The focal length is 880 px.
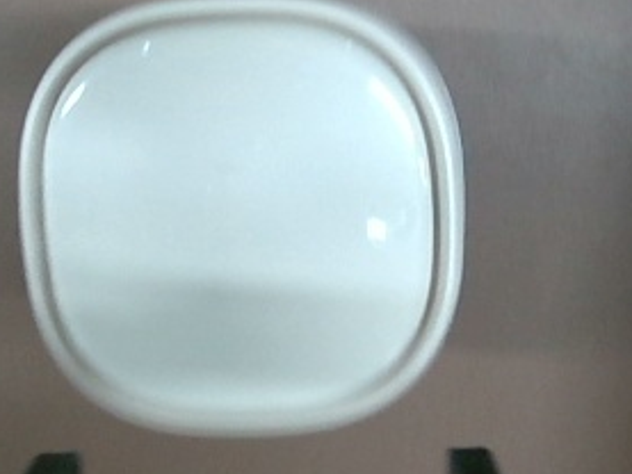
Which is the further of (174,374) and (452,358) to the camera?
(452,358)

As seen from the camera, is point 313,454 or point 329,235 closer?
point 329,235

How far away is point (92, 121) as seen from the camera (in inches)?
9.88

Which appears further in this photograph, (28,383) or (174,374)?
(28,383)

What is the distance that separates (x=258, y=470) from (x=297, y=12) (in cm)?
24.7

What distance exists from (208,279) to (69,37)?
181 mm

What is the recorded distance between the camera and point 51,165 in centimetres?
25.3

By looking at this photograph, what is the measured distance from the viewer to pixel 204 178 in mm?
253

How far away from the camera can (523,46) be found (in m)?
0.375

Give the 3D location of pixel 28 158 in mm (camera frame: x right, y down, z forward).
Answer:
(-83, -23, 254)

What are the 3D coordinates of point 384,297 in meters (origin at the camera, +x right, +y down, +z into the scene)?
(0.020, 0.017, 0.262)

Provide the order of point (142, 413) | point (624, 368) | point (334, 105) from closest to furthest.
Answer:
1. point (334, 105)
2. point (142, 413)
3. point (624, 368)

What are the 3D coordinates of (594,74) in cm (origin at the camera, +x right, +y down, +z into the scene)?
(12.1, -7.1, 37.6)

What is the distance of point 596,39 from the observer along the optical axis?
373 millimetres

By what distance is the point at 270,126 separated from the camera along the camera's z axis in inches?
9.87

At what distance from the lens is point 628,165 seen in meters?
0.383

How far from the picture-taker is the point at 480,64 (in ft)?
1.240

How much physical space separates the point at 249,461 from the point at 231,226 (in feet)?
0.652

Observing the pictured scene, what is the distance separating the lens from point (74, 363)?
0.873 feet

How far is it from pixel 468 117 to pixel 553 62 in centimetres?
4.3

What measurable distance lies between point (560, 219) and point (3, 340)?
26.2cm

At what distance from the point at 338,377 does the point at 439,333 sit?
3.3 cm

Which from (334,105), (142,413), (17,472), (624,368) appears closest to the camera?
(334,105)
